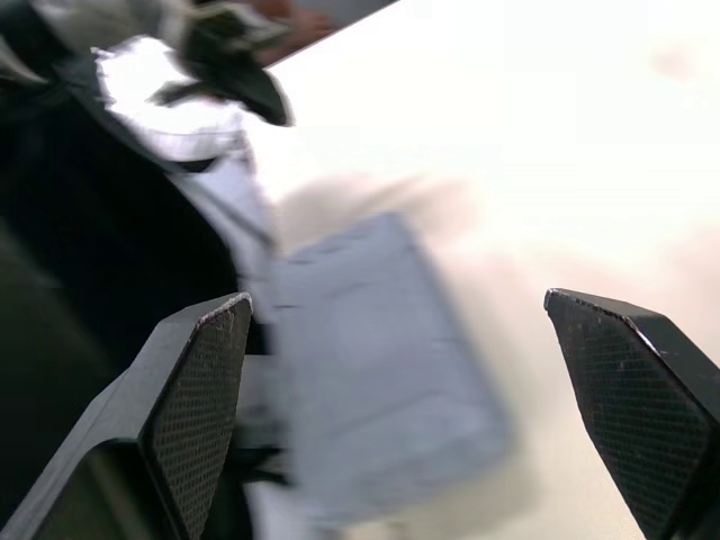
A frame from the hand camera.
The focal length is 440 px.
Input: Estimate the camera's range to point column 210, row 321.
Output: 7.7 cm
Input: Estimate the camera's range to point column 17, row 63.
Output: 31.4 cm
Input: Estimate the camera's range to point column 190, row 79.
Output: 34.7 cm
Input: Estimate the camera's range to point column 81, row 20.
Output: 33.2 cm
Input: Estimate the camera's range to point column 609, row 443.
Output: 7.7 cm
Input: Estimate the camera's range to point column 622, row 429.
Output: 7.3 cm
